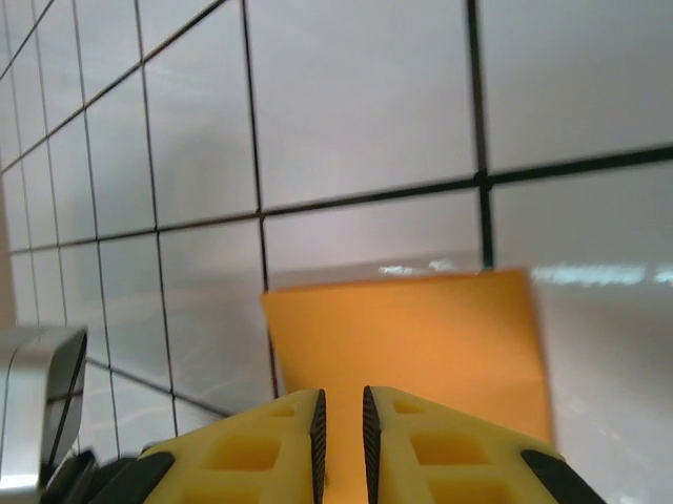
estimated depth of the orange sheet located at (410,336) = 136 millimeters
the point at (322,120) depth estimate = 155 millimeters
spatial distance the point at (532,335) to the orange sheet located at (410,336) = 38 millimeters
the point at (351,282) z-depth = 151 millimeters
range to the point at (606,247) = 98 millimeters
spatial distance the point at (534,41) to the point at (351,282) = 91 millimeters
estimated depth of the point at (532,335) = 111 millimeters
